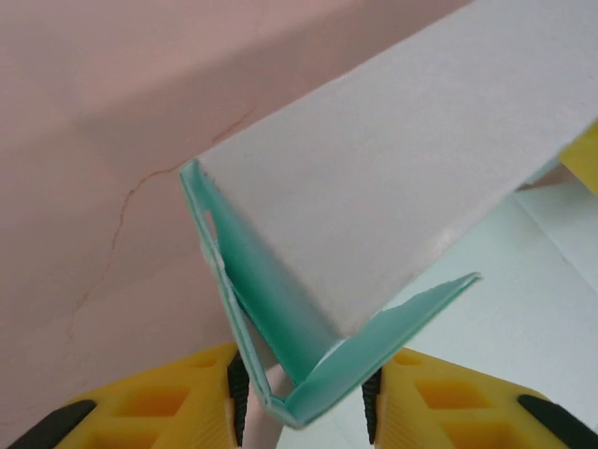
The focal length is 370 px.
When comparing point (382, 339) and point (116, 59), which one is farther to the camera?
point (116, 59)

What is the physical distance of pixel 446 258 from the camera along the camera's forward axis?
176 mm

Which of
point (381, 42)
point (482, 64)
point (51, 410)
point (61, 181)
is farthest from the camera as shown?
point (381, 42)

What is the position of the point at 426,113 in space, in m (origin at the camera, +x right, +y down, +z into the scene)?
(0.032, -0.028, 0.093)

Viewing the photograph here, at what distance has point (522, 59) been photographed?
10.6 cm

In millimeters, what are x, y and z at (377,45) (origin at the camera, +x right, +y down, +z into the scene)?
(43, -100, 204)

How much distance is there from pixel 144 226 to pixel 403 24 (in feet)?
0.592

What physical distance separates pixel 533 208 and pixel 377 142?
0.485ft

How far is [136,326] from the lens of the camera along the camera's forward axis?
5.82 inches

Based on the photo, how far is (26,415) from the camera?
0.134 meters

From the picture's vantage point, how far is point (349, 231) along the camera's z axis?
0.077 metres

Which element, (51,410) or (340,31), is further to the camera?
(340,31)

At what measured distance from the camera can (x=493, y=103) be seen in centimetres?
9.7

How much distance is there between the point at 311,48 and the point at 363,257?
0.159m

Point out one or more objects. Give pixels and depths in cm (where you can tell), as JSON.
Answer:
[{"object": "paper box", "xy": [280, 309]}, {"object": "desk", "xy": [93, 94], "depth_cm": 17.1}]

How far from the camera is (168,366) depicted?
7.7cm

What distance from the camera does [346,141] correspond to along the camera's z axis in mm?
86

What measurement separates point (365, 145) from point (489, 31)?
0.200ft
